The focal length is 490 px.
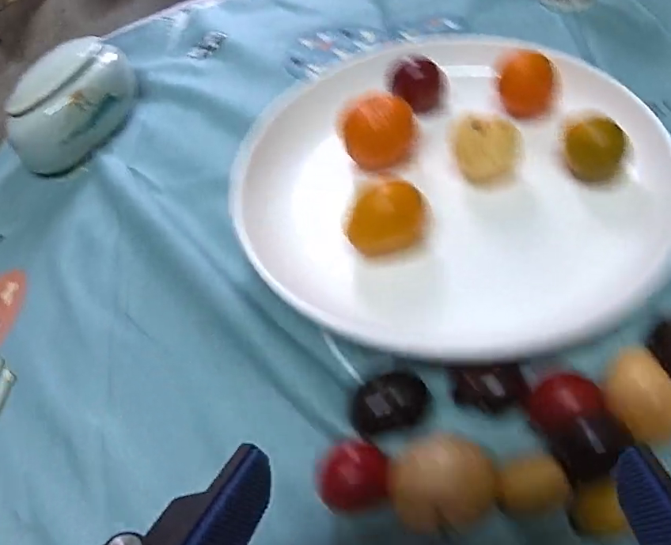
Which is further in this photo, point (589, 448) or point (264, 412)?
point (264, 412)

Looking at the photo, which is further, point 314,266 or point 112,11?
point 112,11

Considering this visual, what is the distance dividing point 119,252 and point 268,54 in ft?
0.76

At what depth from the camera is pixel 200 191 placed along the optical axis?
0.33m

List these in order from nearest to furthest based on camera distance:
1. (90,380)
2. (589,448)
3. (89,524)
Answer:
1. (589,448)
2. (89,524)
3. (90,380)

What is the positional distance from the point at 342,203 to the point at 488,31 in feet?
0.79

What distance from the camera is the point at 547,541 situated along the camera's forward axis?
0.16m

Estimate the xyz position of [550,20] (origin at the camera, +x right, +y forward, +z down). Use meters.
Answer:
(0.186, 0.380, -0.242)

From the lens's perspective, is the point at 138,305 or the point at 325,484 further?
the point at 138,305

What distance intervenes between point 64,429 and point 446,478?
21.5 cm

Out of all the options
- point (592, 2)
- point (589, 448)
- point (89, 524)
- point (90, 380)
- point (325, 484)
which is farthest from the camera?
point (592, 2)

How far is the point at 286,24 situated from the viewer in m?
0.46

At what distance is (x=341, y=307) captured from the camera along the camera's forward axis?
0.23 meters

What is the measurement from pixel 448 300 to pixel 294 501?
0.12 meters

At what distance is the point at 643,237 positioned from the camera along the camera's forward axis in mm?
216

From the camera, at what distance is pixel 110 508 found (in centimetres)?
20.9

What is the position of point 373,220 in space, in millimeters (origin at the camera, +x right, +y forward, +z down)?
(18, 233, -25)

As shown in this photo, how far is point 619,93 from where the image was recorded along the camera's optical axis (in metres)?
0.26

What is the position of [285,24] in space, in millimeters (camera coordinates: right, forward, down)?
(-63, 456, -254)

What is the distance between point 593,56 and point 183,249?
34.8 cm

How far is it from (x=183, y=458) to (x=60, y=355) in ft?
0.40

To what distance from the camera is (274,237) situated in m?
0.26

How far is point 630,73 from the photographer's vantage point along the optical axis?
0.32 m
